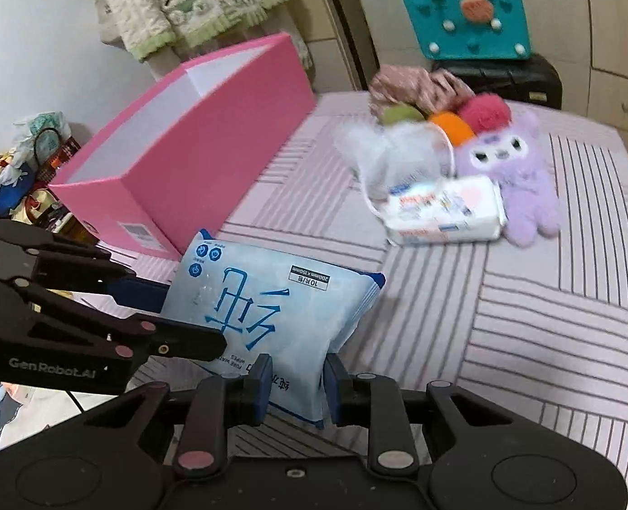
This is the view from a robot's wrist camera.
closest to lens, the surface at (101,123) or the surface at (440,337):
The surface at (440,337)
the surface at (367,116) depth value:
14.4 inches
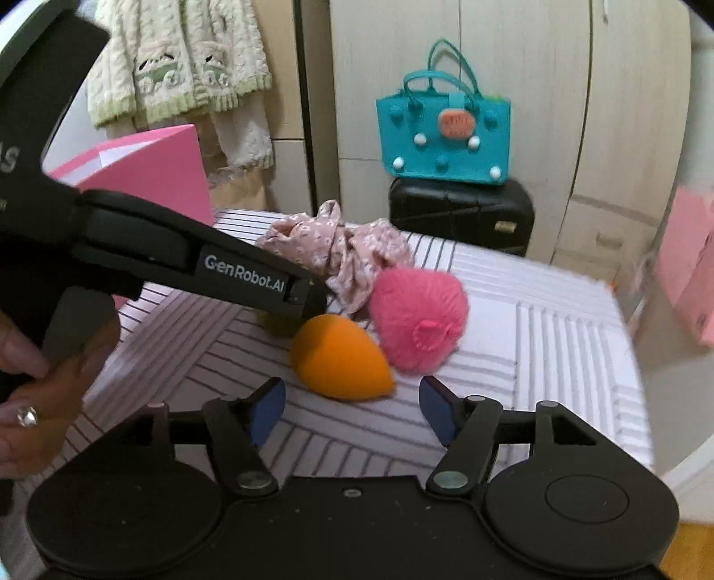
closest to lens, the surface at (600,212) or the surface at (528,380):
The surface at (528,380)
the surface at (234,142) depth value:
39.1 inches
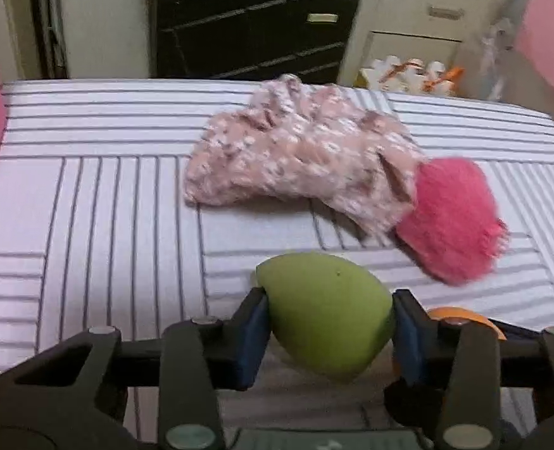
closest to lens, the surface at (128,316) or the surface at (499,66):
The surface at (128,316)
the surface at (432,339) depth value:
4.2 inches
